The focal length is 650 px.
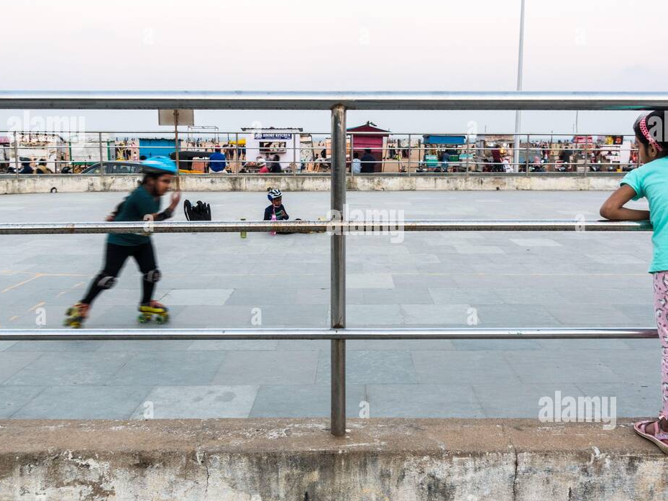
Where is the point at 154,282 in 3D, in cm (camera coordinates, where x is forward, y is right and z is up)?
(588, -161, -29)

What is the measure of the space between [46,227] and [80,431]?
2.67 ft

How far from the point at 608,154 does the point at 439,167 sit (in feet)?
22.6

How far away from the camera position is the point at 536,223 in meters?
2.35

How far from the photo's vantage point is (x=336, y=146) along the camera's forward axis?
2350mm

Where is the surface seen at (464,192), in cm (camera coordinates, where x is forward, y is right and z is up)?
(2160, 438, 193)

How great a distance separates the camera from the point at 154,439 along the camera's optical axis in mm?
2454

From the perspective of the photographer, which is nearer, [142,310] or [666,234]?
[666,234]

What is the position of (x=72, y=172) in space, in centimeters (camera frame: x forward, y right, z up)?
(2450, -964, 287)

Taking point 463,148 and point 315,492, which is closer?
point 315,492

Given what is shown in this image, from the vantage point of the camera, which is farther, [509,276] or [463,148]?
[463,148]

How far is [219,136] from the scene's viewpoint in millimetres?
25307

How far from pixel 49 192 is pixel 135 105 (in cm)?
2131

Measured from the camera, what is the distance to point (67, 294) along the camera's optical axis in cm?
706

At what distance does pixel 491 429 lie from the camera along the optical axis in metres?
2.51

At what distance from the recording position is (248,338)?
233 centimetres

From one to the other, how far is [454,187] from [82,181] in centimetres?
1262

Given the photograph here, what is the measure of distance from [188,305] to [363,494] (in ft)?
14.9

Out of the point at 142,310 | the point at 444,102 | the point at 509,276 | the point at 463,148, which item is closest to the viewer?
the point at 444,102

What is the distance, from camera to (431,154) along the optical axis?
2440cm

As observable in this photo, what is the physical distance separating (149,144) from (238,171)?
3785 mm

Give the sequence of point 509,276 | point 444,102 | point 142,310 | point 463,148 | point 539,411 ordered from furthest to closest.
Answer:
point 463,148
point 509,276
point 142,310
point 539,411
point 444,102

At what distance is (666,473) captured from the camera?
90.9 inches
